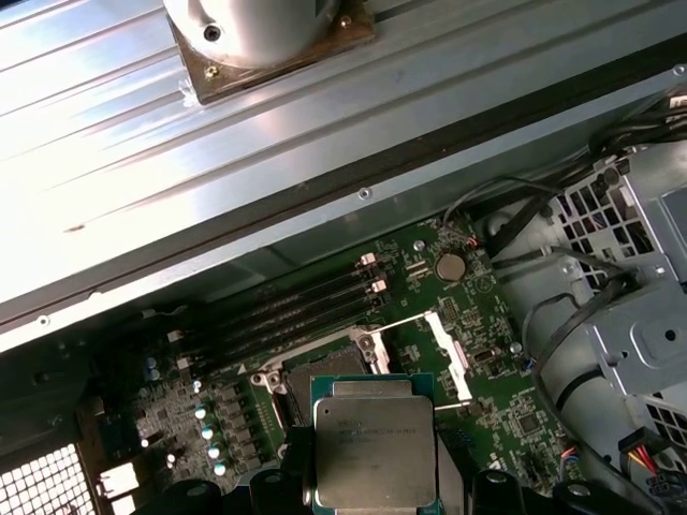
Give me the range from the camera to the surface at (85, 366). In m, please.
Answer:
0.267
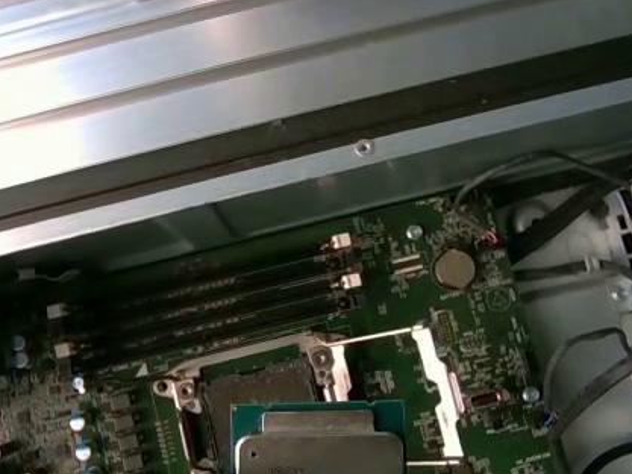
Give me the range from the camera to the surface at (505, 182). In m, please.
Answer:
0.330
